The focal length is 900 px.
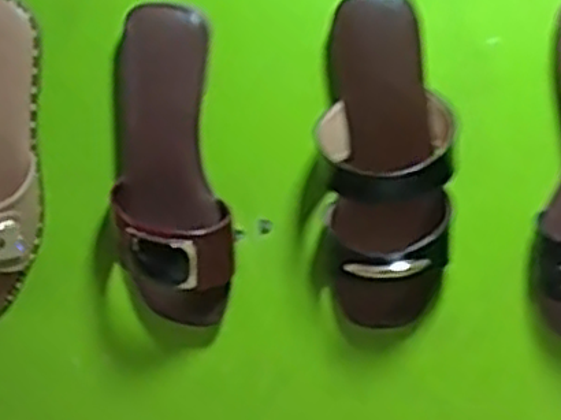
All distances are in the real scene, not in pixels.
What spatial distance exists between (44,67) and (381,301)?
290 mm

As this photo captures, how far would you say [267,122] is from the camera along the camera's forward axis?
0.62 meters

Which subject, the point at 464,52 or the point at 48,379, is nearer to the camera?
the point at 464,52

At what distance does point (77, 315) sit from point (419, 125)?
311 mm

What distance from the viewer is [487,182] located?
63.1 centimetres

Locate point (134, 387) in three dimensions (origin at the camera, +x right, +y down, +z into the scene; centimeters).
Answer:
(-11.7, 14.3, 72.3)

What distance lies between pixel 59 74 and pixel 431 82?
0.26 metres

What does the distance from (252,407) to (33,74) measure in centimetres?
30.9

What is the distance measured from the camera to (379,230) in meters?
0.61

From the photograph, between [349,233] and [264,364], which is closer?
[349,233]

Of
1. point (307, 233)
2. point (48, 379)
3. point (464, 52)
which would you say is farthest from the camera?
point (48, 379)

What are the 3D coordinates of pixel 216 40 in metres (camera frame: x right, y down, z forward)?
(-0.043, -0.114, 0.599)

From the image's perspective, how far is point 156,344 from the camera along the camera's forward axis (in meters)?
0.69

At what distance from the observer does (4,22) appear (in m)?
0.59

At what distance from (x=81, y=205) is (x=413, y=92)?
0.860ft

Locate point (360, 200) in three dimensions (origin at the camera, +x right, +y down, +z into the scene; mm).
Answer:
(53, -6, 602)

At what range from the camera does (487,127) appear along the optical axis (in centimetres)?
61.8

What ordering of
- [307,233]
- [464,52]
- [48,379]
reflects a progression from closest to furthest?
[464,52] < [307,233] < [48,379]

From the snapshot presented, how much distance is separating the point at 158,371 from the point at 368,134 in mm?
258

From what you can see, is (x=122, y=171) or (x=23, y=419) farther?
(x=23, y=419)

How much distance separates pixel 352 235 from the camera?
2.026ft

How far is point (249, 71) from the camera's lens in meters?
0.61

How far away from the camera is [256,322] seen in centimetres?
68.4
